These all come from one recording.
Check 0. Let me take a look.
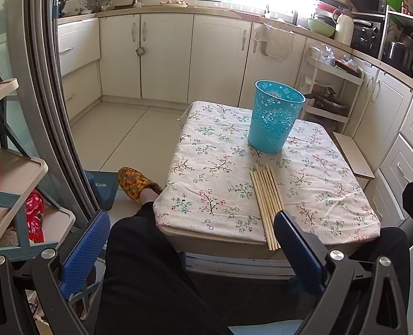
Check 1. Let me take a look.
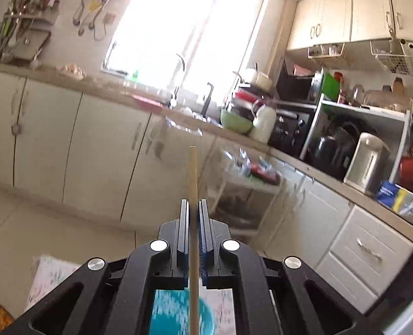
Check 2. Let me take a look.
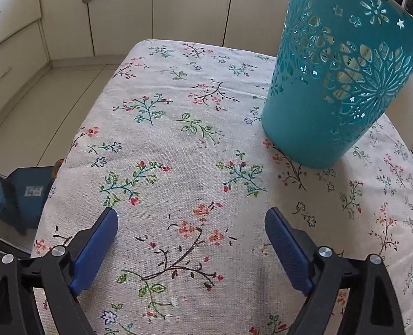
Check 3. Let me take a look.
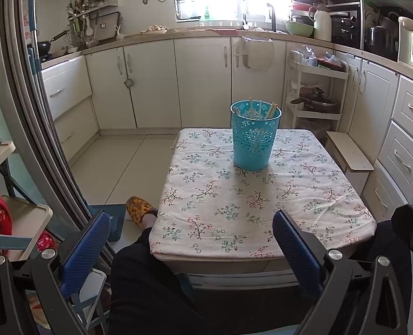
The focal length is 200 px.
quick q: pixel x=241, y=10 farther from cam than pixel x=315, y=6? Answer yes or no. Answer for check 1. yes
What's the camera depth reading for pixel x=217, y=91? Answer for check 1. approx. 160.5 centimeters
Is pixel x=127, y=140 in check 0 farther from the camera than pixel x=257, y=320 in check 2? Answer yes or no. yes
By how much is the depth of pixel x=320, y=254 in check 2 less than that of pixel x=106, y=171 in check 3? 114.8 centimeters
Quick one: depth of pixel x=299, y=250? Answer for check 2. approx. 7.7 centimeters
